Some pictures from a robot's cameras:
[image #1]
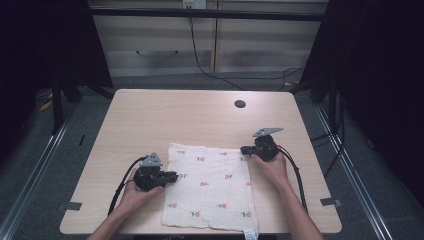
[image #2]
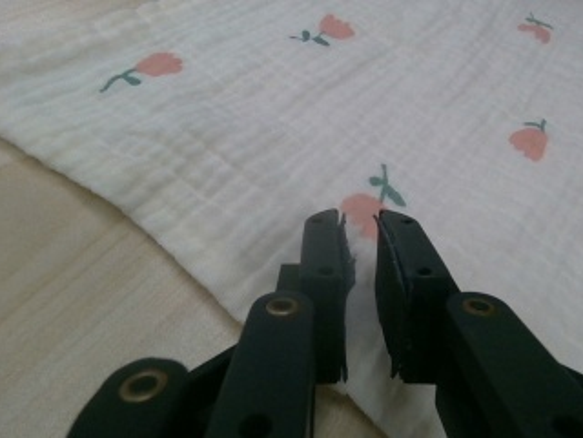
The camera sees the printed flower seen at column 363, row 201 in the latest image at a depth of 11.0 cm.
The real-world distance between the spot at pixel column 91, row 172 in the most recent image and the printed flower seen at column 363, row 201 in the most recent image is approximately 8.1 cm.
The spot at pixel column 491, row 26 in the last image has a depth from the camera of 19.1 cm.
